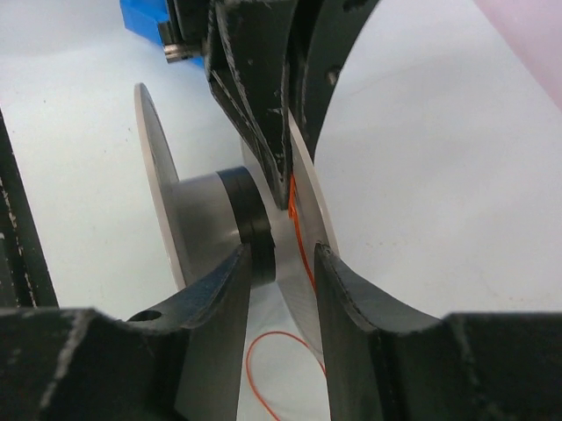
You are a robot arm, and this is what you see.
Operator: How much distance separates the camera from the spot at pixel 536,174? I need it in cm. Number only.
Robot: 45.8
Operator: Guess how far the spot at pixel 443,76 is from the lens. I need it in cm. Number only.
Robot: 48.6
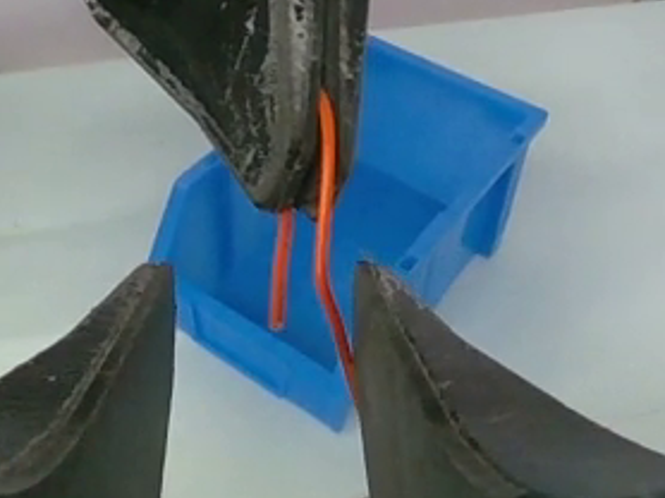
Operator: How much distance separates the camera from the spot at pixel 156,286? I need it in cm. Number only.
Robot: 13.1
Operator: Guess how far the spot at pixel 496,405 is from the lens. I need it in cm. Number only.
Robot: 9.0
